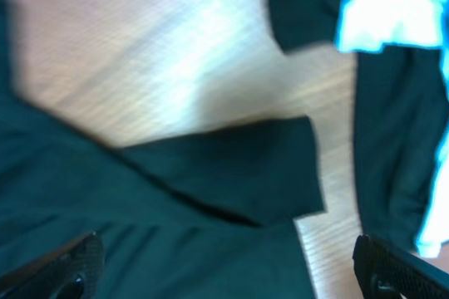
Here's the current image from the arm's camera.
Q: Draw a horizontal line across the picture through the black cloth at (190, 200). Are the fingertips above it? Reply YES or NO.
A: NO
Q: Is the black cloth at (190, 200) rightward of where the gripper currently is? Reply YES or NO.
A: NO
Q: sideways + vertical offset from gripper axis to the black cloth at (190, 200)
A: left by 4.5 cm and down by 11.6 cm
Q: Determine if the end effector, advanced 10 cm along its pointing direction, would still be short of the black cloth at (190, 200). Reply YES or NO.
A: YES
